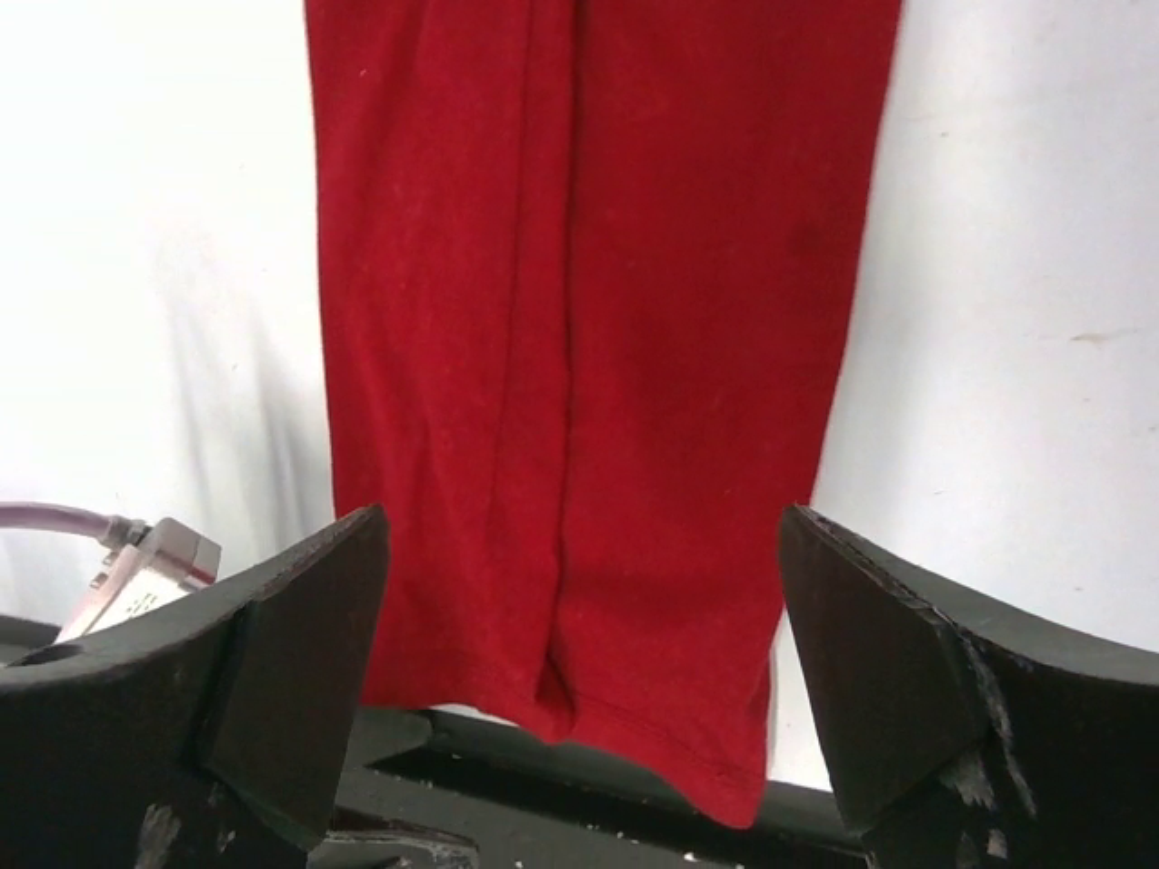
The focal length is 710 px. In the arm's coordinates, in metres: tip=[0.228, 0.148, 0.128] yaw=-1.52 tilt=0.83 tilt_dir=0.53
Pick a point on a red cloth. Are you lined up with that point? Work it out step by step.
Red cloth: at (593, 207)
Where the gripper would land, going straight down: (725, 439)
Gap right in the image: about -0.047 m
Gap up in the image: about 0.079 m
Image right, in the arm's axes = (cos(yaw), sin(yaw)) = (cos(-1.52), sin(-1.52)) = (0.051, -0.999)
Image up, in the arm's axes = (-sin(yaw), cos(yaw)) = (0.999, 0.051)
Move = gap right * image right + gap up * image up = -0.047 * (0.051, -0.999) + 0.079 * (0.999, 0.051) = (0.077, 0.051) m
New position = tip + move = (0.228, 0.148) + (0.077, 0.051) = (0.305, 0.199) m
Distance to move = sqrt(0.077^2 + 0.051^2) = 0.092 m
Lined up (within 0.02 m)? 0.092 >= 0.02, so no
